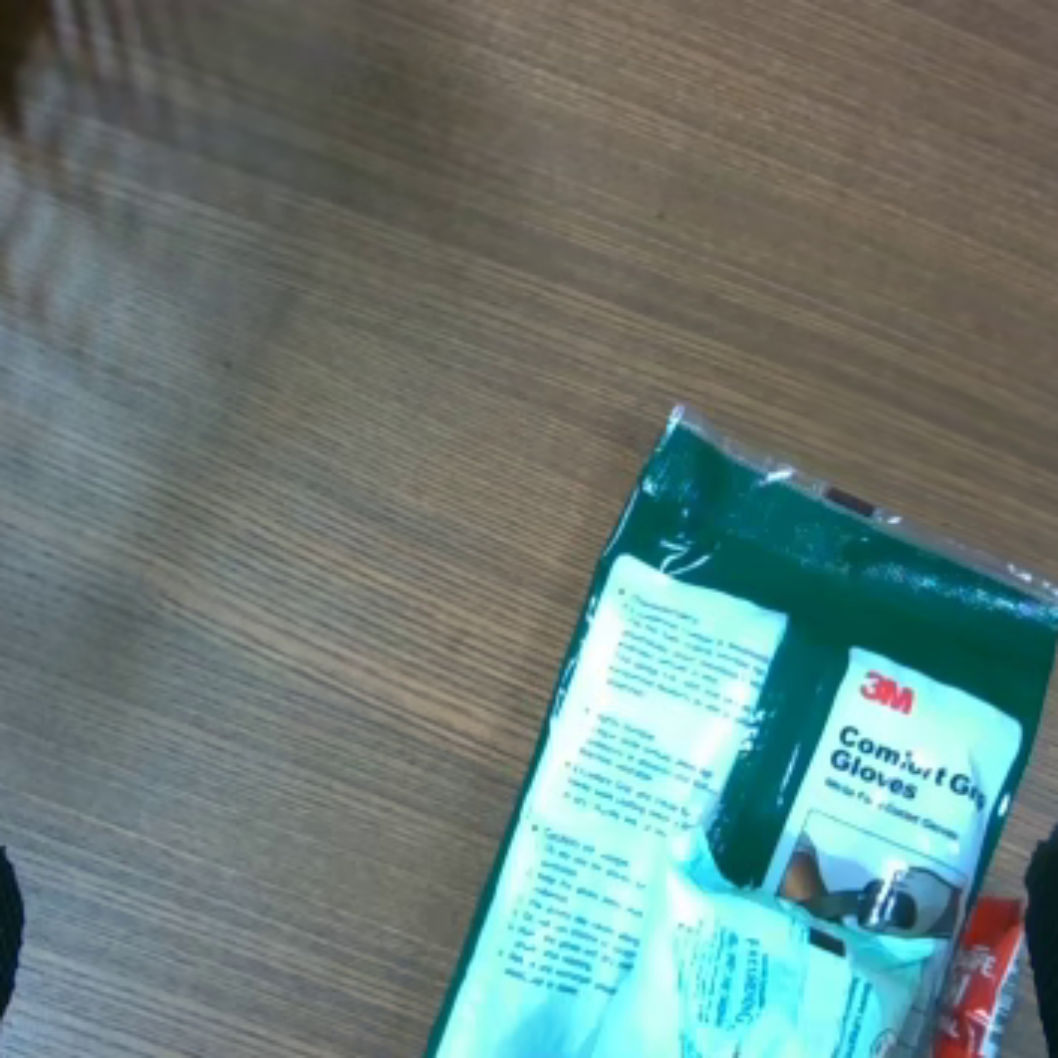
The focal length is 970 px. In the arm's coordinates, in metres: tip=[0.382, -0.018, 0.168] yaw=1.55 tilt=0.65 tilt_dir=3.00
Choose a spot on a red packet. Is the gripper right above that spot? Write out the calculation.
Red packet: at (984, 975)
Where the gripper would land: (464, 782)
Gap right in the image ≈ 0.138 m
Gap up in the image ≈ -0.048 m
Image right, in the arm's axes = (cos(yaw), sin(yaw)) = (cos(1.55), sin(1.55)) = (0.021, 1.000)
Image up, in the arm's axes = (-sin(yaw), cos(yaw)) = (-1.000, 0.021)
Move = gap right * image right + gap up * image up = 0.138 * (0.021, 1.000) + (-0.048) * (-1.000, 0.021) = (0.051, 0.137) m
New position = tip + move = (0.382, -0.018) + (0.051, 0.137) = (0.433, 0.119) m
Length of the move = sqrt(0.051^2 + 0.137^2) = 0.146 m
Lined up (within 0.02 m)? 0.146 >= 0.02, so no
